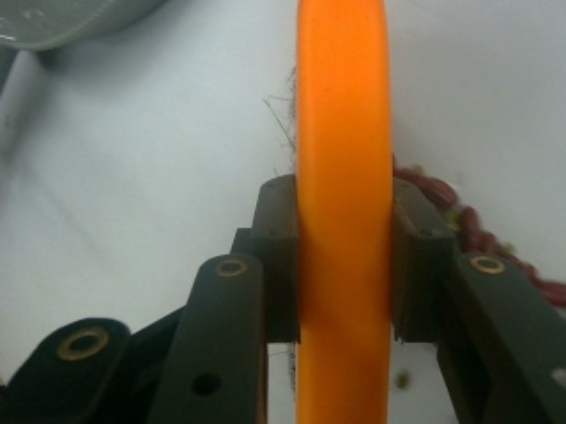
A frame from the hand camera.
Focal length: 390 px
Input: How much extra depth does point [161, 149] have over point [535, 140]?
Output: Point [161, 149] sits 7.6 centimeters further back.
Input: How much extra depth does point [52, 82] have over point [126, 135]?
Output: Point [52, 82] sits 3.2 centimeters further back.
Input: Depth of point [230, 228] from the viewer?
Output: It's 17.2 centimeters away.
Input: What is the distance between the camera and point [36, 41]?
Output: I'd say 19.3 centimeters.
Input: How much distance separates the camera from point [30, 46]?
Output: Point [30, 46] sits about 19.4 centimeters away.
